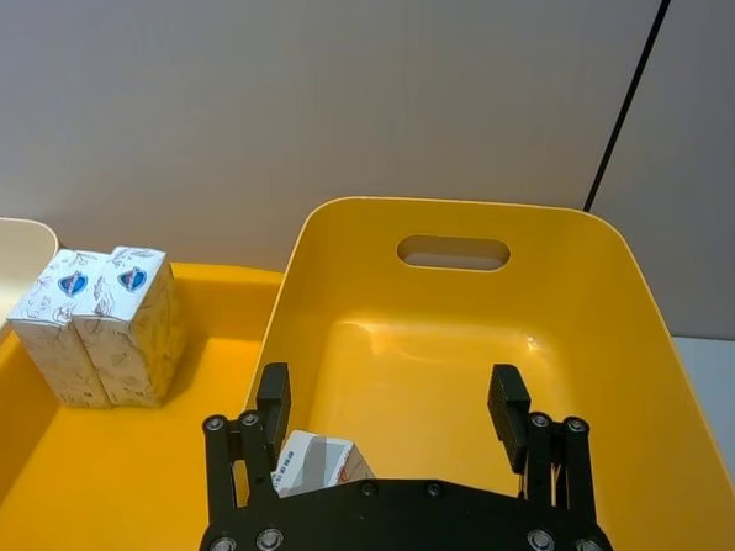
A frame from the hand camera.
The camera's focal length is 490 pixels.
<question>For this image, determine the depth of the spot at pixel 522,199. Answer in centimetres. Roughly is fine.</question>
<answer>The spot at pixel 522,199 sits about 32cm away.</answer>
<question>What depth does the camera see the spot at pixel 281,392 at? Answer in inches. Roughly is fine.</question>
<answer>Its depth is about 6in.</answer>
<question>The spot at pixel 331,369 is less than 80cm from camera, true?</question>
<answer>Yep</answer>
